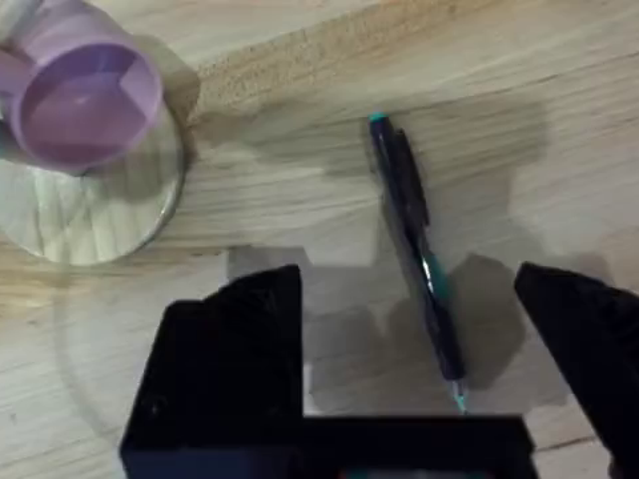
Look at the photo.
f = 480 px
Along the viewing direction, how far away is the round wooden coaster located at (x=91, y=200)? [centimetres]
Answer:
23.0 centimetres
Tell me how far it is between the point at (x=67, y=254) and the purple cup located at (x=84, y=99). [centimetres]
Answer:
7.8 centimetres
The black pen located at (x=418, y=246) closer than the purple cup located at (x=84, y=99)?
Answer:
no
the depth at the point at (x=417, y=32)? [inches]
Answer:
9.2 inches
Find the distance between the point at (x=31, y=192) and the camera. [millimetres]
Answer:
230 millimetres
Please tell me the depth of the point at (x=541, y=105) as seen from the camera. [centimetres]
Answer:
23.4 centimetres
